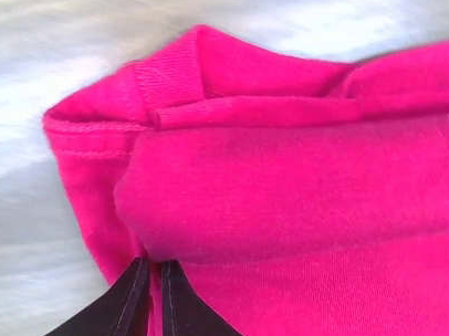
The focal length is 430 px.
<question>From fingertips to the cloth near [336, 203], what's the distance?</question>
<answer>2.6 inches.</answer>
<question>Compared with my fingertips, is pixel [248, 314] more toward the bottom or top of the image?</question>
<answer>Bottom.</answer>
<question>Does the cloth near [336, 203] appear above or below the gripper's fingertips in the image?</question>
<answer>Above.</answer>
